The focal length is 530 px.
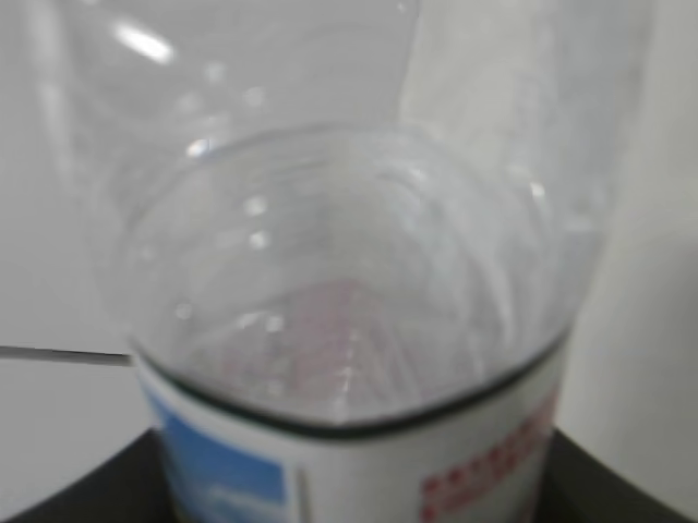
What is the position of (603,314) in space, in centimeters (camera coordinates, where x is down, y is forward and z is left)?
(2.9, 22.4, -10.5)

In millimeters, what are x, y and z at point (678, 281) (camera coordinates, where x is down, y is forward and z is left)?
(13, 185, -113)

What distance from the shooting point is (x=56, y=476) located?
32.8 centimetres

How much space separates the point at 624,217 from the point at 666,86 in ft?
0.166

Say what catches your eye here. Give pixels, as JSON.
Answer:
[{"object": "bottle", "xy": [349, 283]}]

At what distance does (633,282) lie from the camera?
207mm

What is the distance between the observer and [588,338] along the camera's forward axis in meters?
0.233

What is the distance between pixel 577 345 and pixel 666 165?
0.088 meters

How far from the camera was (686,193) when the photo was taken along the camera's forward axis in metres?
0.184

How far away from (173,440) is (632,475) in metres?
0.183

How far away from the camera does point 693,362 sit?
0.175 m

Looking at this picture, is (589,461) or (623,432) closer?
(589,461)

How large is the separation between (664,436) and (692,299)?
0.048 meters

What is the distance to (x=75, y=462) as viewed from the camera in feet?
1.073

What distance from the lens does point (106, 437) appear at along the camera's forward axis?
324 mm

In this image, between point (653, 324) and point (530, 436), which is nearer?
point (530, 436)

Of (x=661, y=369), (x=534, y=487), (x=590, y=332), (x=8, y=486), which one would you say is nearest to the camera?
(x=534, y=487)

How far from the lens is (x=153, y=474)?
7.5cm
